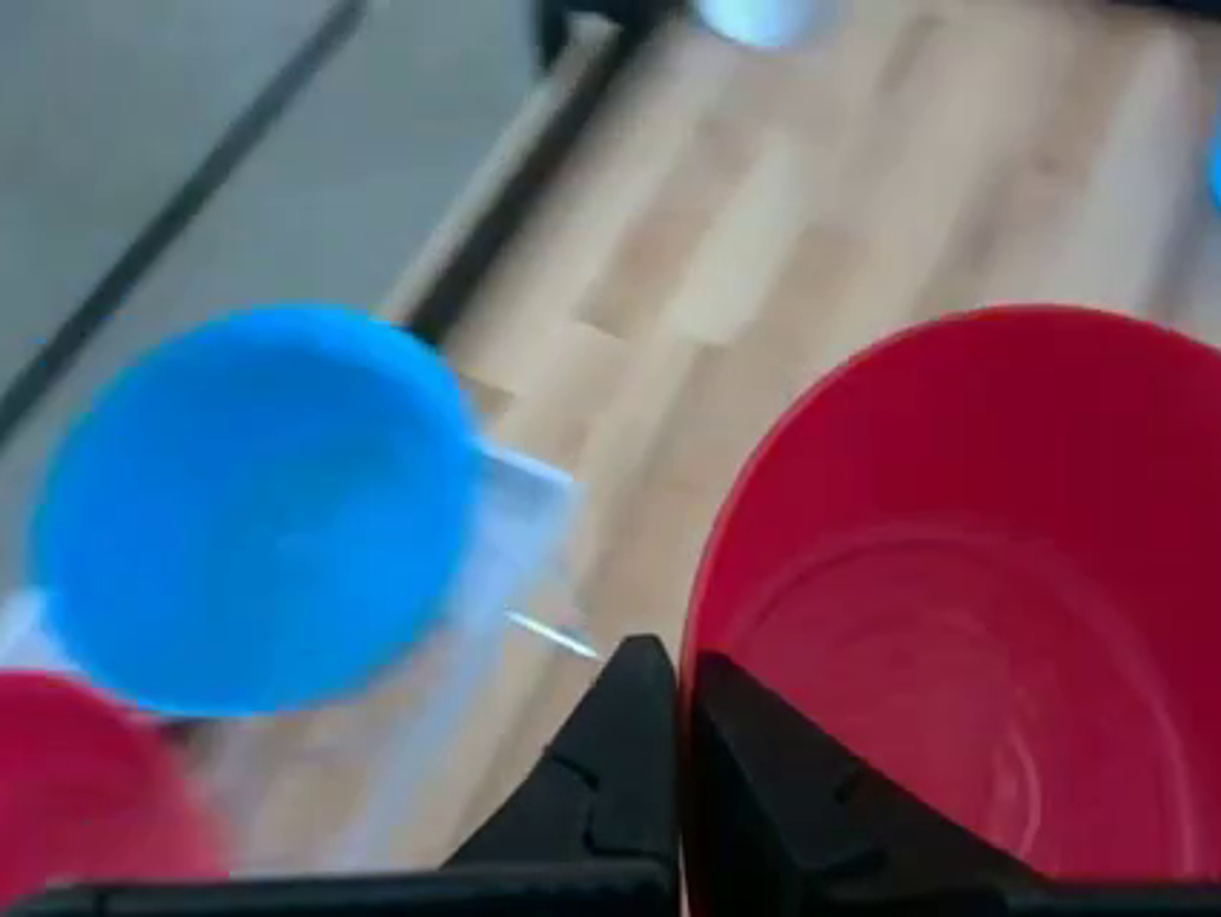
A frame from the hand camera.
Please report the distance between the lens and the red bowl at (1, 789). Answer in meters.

0.245 meters

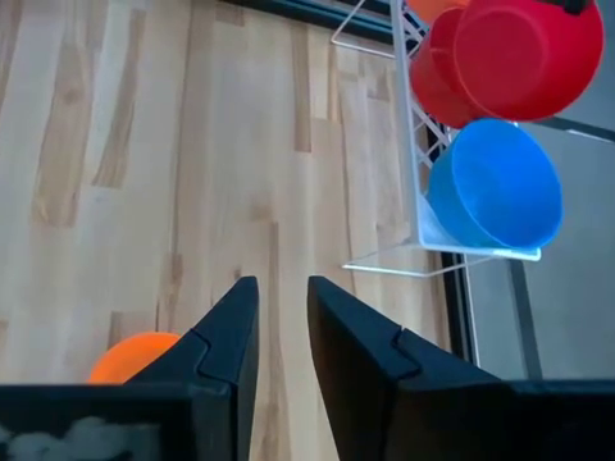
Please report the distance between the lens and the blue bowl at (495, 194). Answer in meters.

0.398 meters

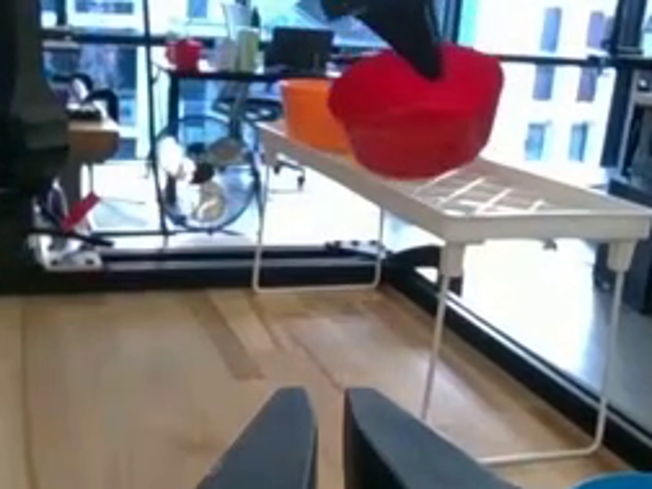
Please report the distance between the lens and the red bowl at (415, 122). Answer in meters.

0.537 meters

